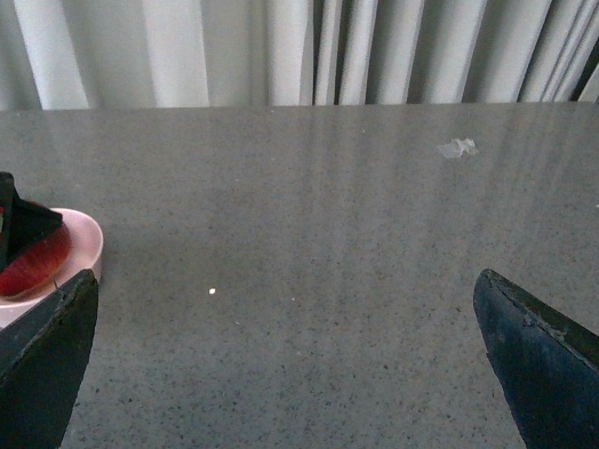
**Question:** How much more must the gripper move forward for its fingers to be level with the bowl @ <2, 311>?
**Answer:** 16.6 cm.

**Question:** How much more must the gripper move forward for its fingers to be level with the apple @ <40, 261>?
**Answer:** 22.3 cm.

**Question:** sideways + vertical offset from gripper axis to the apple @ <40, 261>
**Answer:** 18.6 cm to the left, then 18.3 cm down.

